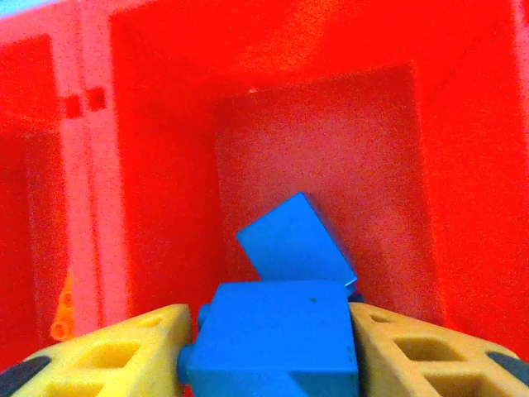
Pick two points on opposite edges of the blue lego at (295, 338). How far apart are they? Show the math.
Actual size ≈ 3.7 cm
Edges: (197, 338), (353, 338)
Apparent size = 353 - 197 = 156 px
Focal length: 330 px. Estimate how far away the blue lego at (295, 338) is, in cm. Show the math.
Distance = focal length · actual size / apparent size = 330 · 3.7 / 156 = 7.8 cm
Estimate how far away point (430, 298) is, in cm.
14.0
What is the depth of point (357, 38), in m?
0.12
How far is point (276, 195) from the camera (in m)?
0.16
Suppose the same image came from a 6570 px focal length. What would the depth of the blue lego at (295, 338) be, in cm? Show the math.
Distance = focal length · actual size / apparent size = 6570 · 3.7 / 156 = 155.8 cm
